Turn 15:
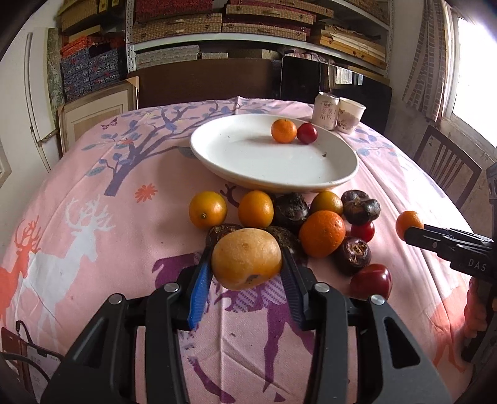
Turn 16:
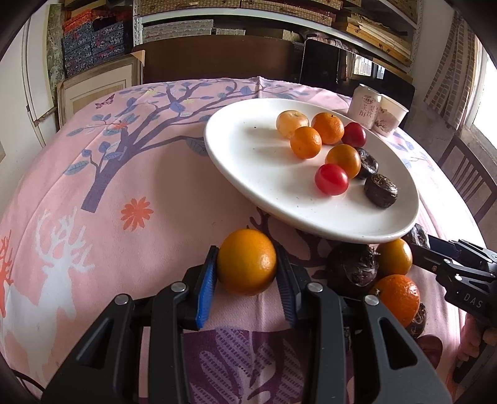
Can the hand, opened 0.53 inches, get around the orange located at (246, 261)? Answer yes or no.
no
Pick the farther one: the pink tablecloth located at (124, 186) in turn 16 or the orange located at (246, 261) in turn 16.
pink tablecloth
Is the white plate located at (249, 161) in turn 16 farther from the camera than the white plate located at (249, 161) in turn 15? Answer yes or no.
no
